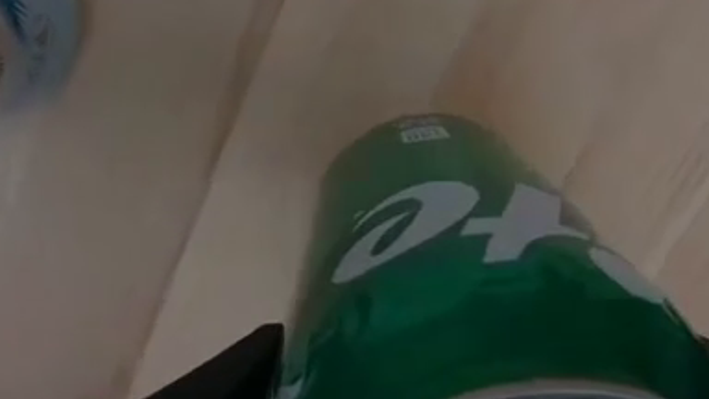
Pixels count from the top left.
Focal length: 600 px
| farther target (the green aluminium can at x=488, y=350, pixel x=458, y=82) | pixel x=458, y=82 |
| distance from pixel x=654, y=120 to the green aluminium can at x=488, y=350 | 143 mm |
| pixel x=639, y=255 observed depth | 186 mm |
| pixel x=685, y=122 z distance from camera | 172 mm |
